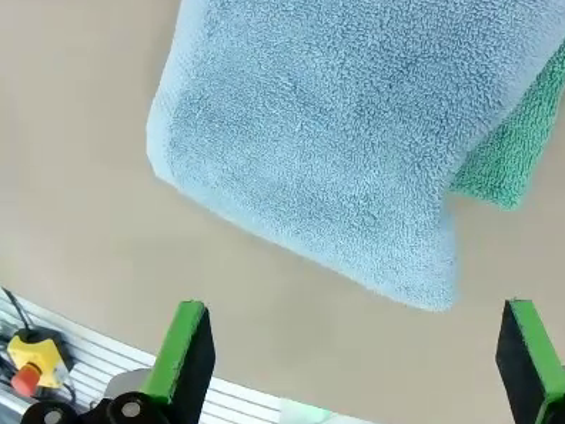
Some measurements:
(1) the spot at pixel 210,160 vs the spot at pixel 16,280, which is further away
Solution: The spot at pixel 16,280.
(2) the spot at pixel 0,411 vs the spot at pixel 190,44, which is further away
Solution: The spot at pixel 0,411.
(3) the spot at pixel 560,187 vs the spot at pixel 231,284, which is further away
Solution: The spot at pixel 231,284.
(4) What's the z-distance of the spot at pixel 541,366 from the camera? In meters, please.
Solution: Approximately 0.110 meters.
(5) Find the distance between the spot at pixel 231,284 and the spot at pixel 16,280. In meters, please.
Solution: Approximately 0.256 meters.
